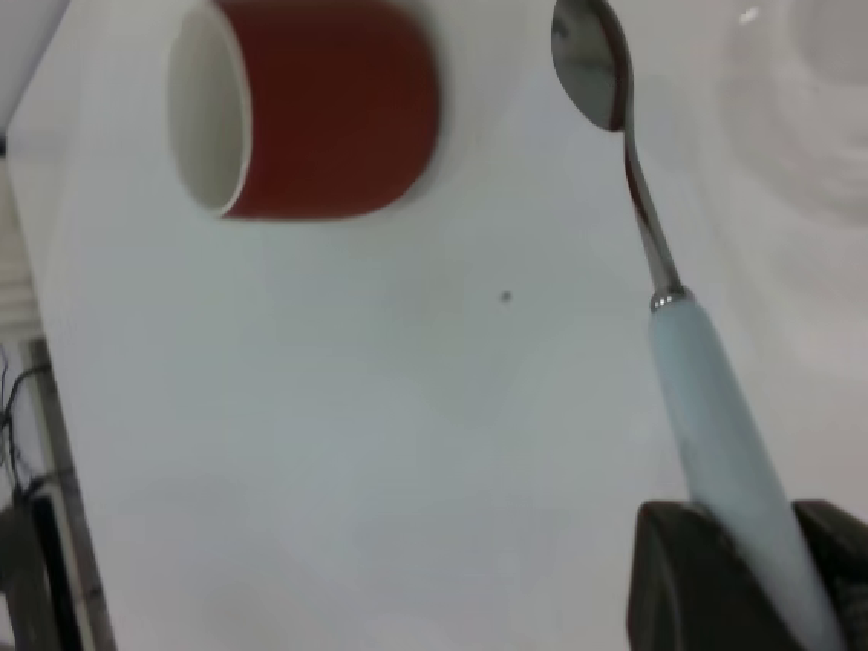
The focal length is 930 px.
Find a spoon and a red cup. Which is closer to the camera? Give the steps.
Spoon: at (734, 483), depth ≈ 11.7 cm
Red cup: at (305, 89), depth ≈ 33.4 cm
Comparison: 11.7 < 33.4
Closer to the camera: spoon
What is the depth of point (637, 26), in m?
0.293
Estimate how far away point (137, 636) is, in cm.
83.9
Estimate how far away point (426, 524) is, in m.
0.431
